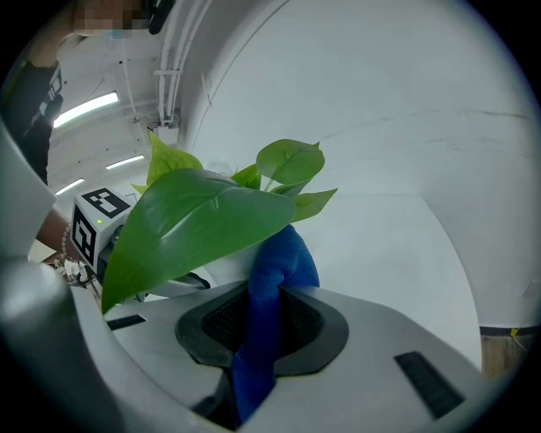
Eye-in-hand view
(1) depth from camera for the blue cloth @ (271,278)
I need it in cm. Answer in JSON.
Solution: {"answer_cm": 9.4}
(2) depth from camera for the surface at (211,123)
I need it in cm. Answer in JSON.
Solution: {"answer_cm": 140.6}
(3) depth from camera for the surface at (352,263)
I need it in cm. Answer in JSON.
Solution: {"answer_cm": 63.8}
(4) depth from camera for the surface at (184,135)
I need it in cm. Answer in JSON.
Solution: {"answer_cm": 285.8}
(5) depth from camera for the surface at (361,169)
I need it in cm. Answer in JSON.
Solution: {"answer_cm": 48.3}
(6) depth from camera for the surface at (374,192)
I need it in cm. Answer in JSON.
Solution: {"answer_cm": 46.9}
